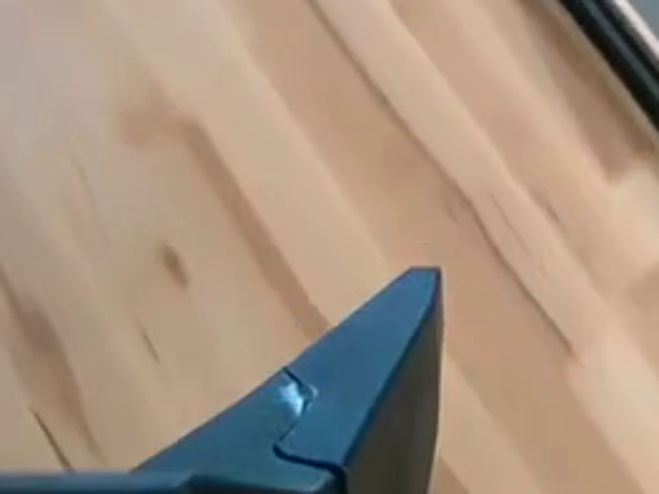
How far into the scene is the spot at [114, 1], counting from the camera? Around 48.0cm
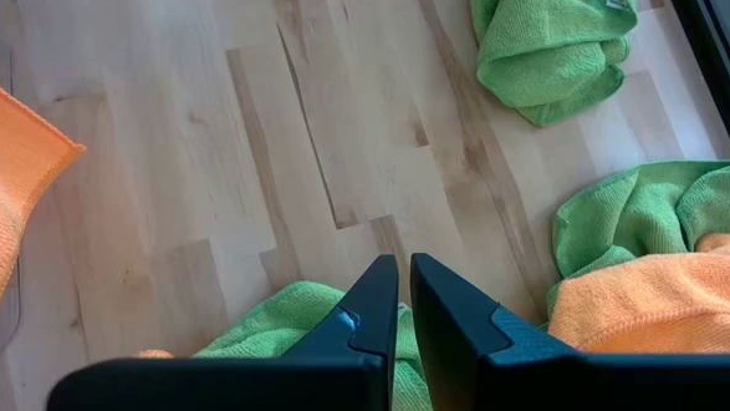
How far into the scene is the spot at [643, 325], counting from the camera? Around 24.0cm
